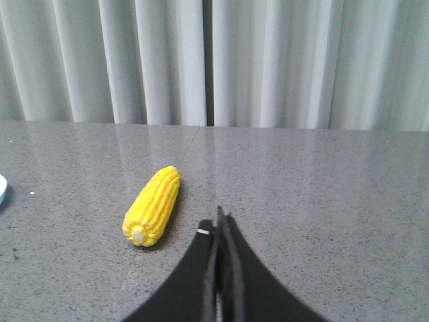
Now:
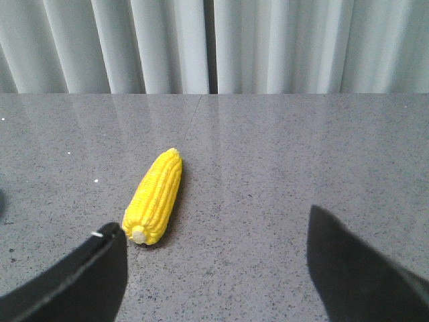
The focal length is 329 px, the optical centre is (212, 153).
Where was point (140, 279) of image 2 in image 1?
[137, 276]
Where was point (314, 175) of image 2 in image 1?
[302, 194]
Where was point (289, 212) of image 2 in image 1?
[279, 223]
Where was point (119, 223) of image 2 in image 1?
[119, 228]
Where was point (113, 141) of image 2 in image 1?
[115, 162]
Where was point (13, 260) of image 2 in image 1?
[16, 258]
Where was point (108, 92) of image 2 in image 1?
[111, 122]
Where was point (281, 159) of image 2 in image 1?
[273, 180]
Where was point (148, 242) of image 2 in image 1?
[146, 243]
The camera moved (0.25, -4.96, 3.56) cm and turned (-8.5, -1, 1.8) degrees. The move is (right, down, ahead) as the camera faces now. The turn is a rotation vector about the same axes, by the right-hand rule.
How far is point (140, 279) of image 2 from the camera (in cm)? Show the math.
Same point in image 1: (137, 276)
Lens distortion: small
Corrected for the turn = (137, 276) rotated by (8.5, 1, -1.8) degrees = (149, 225)
Disparity in y = 225 - 279 = -54 px
Pixels from centre = 225 - 153 = 72 px
Depth = (focal length * move down - pixels from centre * move ahead) / disparity = (329 * (-4.96) - 72 * 3.56) / (-54) = (-1631.84 - 256.32) / (-54) = -1888.16 / (-54) = 35.0 cm
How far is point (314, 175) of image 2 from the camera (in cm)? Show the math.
Same point in image 1: (302, 194)
Lens distortion: small
Corrected for the turn = (302, 194) rotated by (8.5, 1, -1.8) degrees = (308, 142)
Disparity in y = 142 - 175 = -33 px
Pixels from centre = 142 - 153 = -11 px
Depth = (focal length * move down - pixels from centre * move ahead) / disparity = (329 * (-4.96) - (-11) * 3.56) / (-33) = (-1631.84 - (-39.16)) / (-33) = -1592.68 / (-33) = 48.3 cm
